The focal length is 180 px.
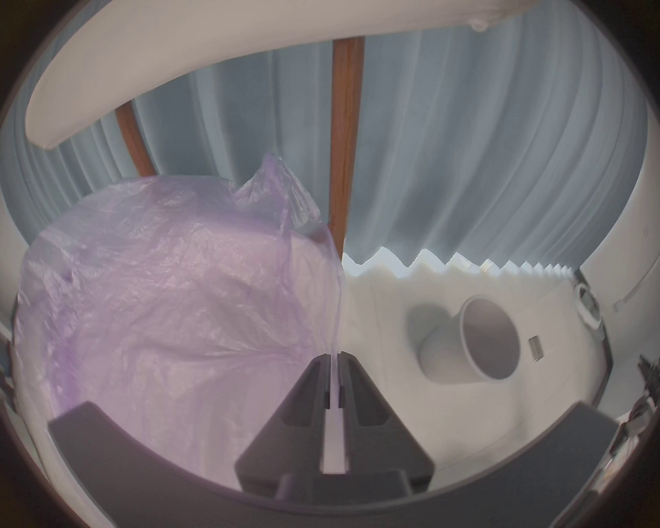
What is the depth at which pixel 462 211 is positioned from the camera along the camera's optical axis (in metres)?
0.526

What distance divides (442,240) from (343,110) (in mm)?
678

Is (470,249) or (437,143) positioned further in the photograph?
(470,249)

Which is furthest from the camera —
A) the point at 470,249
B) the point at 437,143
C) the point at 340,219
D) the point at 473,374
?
the point at 470,249

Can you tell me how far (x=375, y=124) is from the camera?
12.31 inches

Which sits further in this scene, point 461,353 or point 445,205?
point 445,205

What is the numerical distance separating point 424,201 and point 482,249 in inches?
17.94

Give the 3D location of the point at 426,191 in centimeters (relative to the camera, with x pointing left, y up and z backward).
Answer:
(-27.8, 21.2, -45.3)

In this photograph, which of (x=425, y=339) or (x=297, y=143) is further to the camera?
(x=425, y=339)

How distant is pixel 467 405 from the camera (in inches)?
15.66

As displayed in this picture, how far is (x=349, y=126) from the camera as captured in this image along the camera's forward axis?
5.17 inches

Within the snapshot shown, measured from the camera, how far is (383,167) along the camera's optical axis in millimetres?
361

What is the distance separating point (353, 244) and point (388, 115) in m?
0.385

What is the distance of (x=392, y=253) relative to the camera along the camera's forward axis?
0.678 m

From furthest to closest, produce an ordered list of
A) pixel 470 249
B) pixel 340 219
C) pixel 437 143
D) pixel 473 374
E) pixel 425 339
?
pixel 470 249, pixel 425 339, pixel 437 143, pixel 473 374, pixel 340 219

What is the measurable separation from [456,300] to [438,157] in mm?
589

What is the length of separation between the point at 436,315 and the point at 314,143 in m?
0.700

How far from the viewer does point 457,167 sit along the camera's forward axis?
353 millimetres

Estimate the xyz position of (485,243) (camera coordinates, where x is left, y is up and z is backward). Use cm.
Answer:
(-68.3, 9.1, -62.0)

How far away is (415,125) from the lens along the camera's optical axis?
12.12 inches

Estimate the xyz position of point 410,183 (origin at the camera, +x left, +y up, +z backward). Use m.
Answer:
(-0.238, 0.242, -0.472)

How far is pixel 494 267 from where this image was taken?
0.728 meters

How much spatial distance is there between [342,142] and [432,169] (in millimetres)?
405
